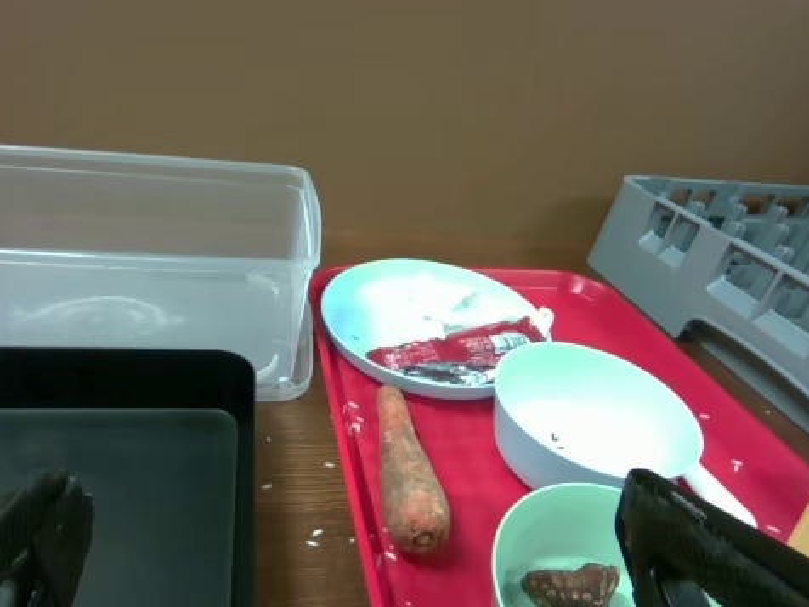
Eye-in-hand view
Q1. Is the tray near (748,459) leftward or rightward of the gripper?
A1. I'd say right.

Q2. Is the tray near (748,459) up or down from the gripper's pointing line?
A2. It's down in the gripper's frame.

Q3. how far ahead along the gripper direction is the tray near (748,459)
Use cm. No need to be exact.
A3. Roughly 21 cm.

